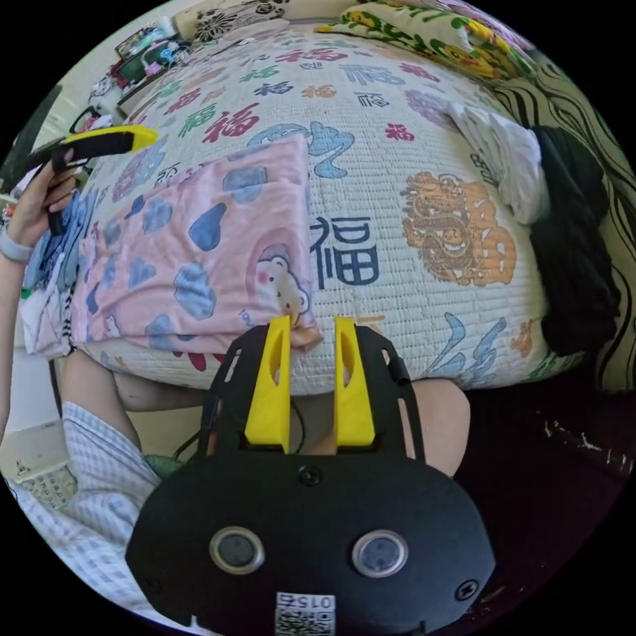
For the log: distance between the surface at column 234, row 287 and the surface at column 165, row 267 (meters)? No need to be exact. Number only. 0.10
closest to cam between the surface at column 458, row 265 and the surface at column 146, row 397? surface at column 458, row 265
How far is the surface at column 146, row 397 from the surface at column 215, row 185 (meters)? No need to be exact. Number only. 0.48
Work out how far the surface at column 206, row 353 is from the surface at column 458, row 265. Use meters. No need to be exact. Number only. 0.30
Along the viewing direction, how far away is the surface at column 165, row 267 (meters)? No need to be exact. Number only. 0.19
What is the distance between the camera and the surface at column 206, row 353 (meters)? No need to be exact. Number only. 0.20
From the camera, how far is the surface at column 215, row 185 (meters)? No need to be exact. Number only. 0.19
In this picture, how far from the camera is the surface at column 338, row 163 (meters)? No need to be exact. Number only. 0.20
